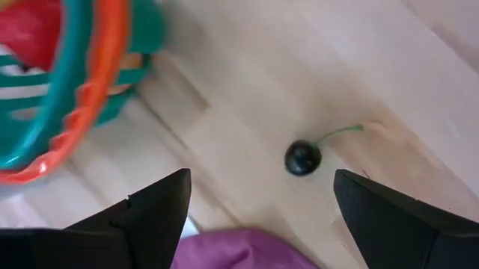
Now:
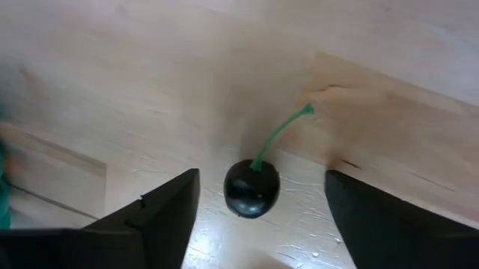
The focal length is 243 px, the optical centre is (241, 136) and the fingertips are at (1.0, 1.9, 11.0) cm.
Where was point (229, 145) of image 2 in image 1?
[302, 129]
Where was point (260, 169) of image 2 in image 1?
[314, 148]
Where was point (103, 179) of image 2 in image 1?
[200, 112]
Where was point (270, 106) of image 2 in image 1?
[338, 116]
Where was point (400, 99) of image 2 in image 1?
[411, 148]
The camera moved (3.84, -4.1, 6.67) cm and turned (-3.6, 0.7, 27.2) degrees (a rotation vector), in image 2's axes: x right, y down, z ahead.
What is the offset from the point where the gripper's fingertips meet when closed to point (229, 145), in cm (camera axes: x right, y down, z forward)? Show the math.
In image 1: (302, 129)
Lens distortion: small
Without the rotation = (302, 129) rotated by (3.6, -0.7, -27.2) degrees = (286, 88)
Shift in x = 286 - 229 = 57 px
Pixels from centre = 286 - 241 = 45 px
Depth = (focal length * move right - pixels from centre * move ahead) / shift = (243 * 3.84 - 45 * 6.67) / 57 = (933.12 - 300.15) / 57 = 632.97 / 57 = 11.1 cm
Right of the camera = (x - centre x) * depth / focal length = (229 - 241) * 11.1 / 243 = -0.5 cm
Down from the camera = (y - centre y) * depth / focal length = (145 - 136) * 11.1 / 243 = 0.4 cm
From the fingertips = (right, down, depth) - fingertips = (-0.5, 0.4, 11.1) - (1.0, 1.9, 11.0) = (-1.5, -1.5, 0.1) cm
Between the fingers? maybe
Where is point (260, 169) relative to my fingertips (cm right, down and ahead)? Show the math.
In image 1: (314, 148)
Lens distortion: small
Without the rotation = (314, 148) rotated by (3.6, -0.7, -27.2) degrees = (305, 99)
Shift in y = 99 - 169 = -70 px
Pixels from centre = 99 - 136 = -37 px
Depth = (focal length * move down - pixels from centre * move ahead) / shift = (243 * (-4.1) - (-37) * 6.67) / (-70) = (-996.3 - (-246.79)) / (-70) = -749.51 / (-70) = 10.7 cm
Right of the camera = (x - centre x) * depth / focal length = (260 - 241) * 10.7 / 243 = 0.8 cm
Down from the camera = (y - centre y) * depth / focal length = (169 - 136) * 10.7 / 243 = 1.5 cm
From the fingertips = (right, down, depth) - fingertips = (0.8, 1.5, 10.7) - (1.0, 1.9, 11.0) = (-0.2, -0.4, -0.3) cm
Between the fingers? yes
